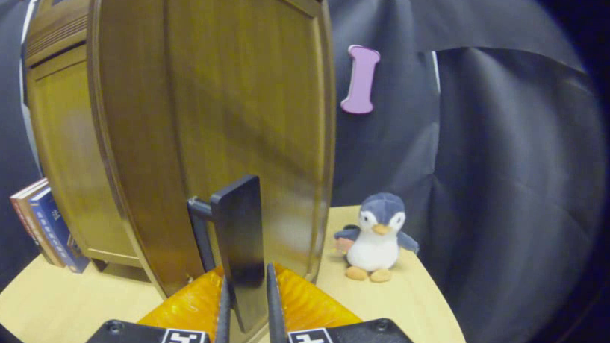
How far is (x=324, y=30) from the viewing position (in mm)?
275

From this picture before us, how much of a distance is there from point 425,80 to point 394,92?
0.594 feet

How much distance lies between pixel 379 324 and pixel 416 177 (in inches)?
40.72

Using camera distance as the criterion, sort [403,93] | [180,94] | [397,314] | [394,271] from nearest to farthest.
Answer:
[180,94], [397,314], [394,271], [403,93]

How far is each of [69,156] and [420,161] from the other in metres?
1.166

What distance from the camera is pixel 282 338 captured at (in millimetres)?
66

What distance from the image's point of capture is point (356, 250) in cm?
52.9

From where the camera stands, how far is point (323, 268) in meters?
0.562

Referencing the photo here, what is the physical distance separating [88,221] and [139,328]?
1.573ft

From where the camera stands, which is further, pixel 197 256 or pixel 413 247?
pixel 413 247

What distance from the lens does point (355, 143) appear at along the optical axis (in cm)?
92.9

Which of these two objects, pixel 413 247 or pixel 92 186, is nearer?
pixel 92 186

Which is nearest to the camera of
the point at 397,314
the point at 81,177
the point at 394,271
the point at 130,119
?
the point at 130,119

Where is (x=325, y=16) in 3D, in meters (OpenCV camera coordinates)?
(0.045, -0.245, 0.269)

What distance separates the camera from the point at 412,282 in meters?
0.493

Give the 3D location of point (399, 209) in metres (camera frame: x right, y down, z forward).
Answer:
(0.202, 0.087, 0.471)

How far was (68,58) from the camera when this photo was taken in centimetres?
20.3

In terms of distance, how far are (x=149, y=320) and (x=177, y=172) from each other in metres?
0.094

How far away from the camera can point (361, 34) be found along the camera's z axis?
77.1 cm

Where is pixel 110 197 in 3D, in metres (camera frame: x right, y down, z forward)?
(-0.344, 0.054, 0.319)

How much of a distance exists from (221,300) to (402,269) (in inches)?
23.13

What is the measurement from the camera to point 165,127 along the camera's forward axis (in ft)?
0.358

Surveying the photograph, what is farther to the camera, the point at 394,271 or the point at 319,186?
the point at 394,271
